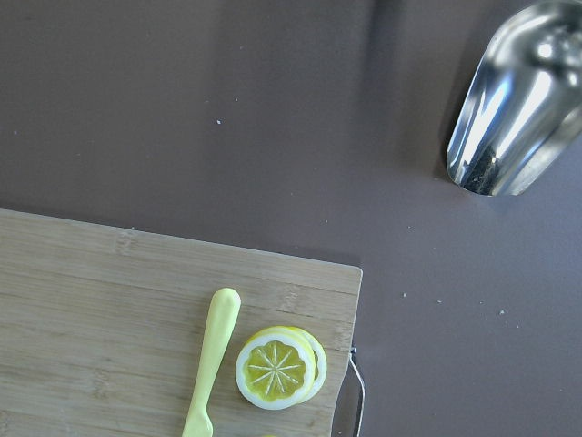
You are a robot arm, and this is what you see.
- depth of the spot at pixel (22, 355): 0.321 m
- sensor-to-spot at pixel (238, 57) distance: 0.342 m
- measured distance the spot at pixel (238, 57) to the spot at pixel (99, 100): 0.118 m
- the spot at pixel (330, 124) z distance from camera: 0.342 m
